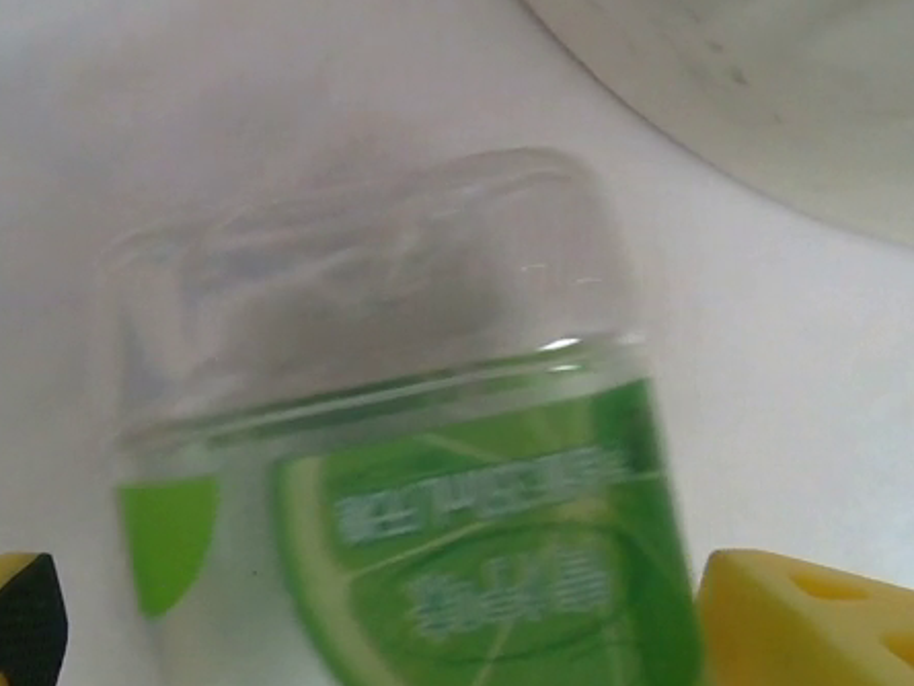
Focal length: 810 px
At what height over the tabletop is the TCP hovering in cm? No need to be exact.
Roughly 3 cm.

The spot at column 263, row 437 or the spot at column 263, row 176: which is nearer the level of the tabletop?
The spot at column 263, row 176.

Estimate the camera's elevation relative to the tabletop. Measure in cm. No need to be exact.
Roughly 13 cm.

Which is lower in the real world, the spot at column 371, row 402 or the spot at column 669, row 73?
The spot at column 669, row 73.

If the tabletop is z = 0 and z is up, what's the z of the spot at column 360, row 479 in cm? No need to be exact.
Roughly 6 cm.

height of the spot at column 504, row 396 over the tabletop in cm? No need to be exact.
Roughly 6 cm.

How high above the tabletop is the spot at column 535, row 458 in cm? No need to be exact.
Roughly 6 cm.

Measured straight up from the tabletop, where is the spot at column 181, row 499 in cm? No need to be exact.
Roughly 5 cm.

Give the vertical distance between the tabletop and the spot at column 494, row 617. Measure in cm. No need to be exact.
Roughly 6 cm.

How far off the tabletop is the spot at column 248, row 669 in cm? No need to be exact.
Roughly 5 cm.

